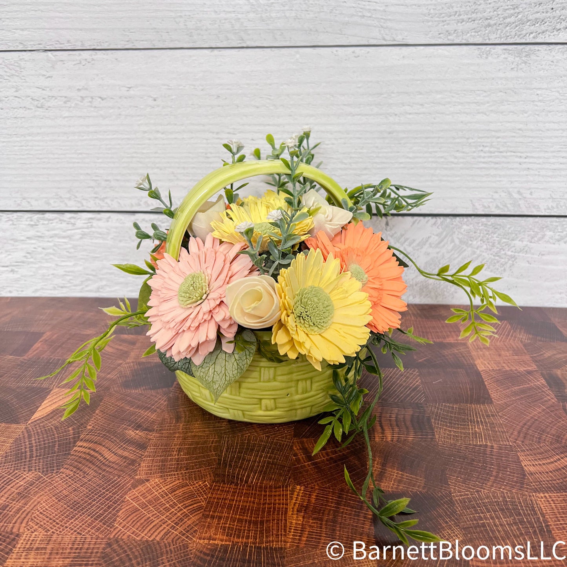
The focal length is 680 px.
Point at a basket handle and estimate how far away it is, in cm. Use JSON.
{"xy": [235, 176], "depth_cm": 52.3}
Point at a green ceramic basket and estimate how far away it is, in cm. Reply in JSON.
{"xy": [261, 375], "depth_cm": 51.8}
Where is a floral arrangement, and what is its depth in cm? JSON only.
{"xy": [285, 295], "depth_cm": 47.8}
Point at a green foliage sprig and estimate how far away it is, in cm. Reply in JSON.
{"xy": [362, 425], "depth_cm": 50.3}
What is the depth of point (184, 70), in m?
0.666
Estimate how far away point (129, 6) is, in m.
0.649
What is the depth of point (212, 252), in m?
0.508
